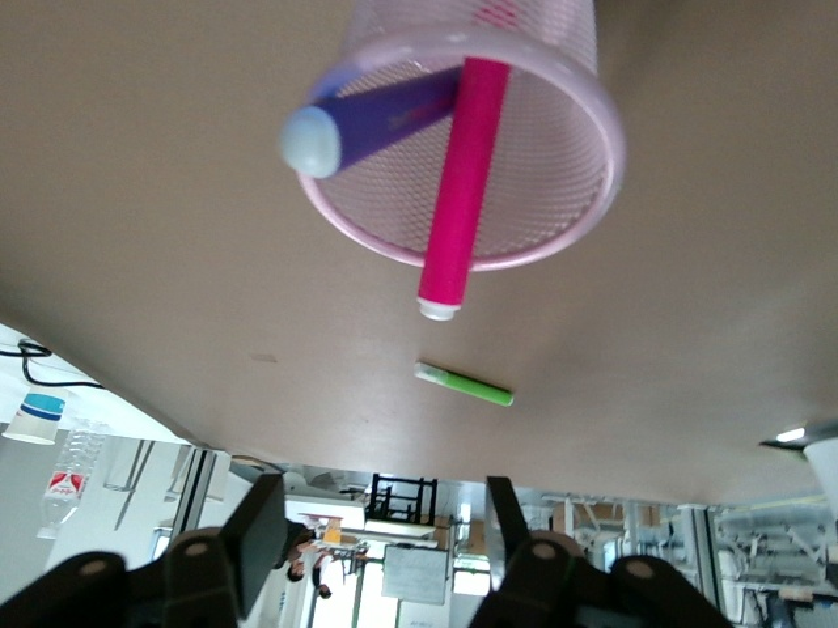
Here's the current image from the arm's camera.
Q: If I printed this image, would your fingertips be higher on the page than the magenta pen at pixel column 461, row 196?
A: No
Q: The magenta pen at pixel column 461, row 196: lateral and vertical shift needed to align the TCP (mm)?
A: Right 23 millimeters; up 97 millimeters
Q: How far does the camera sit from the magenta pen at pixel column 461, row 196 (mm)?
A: 156 millimeters
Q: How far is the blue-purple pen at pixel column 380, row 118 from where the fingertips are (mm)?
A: 115 millimeters
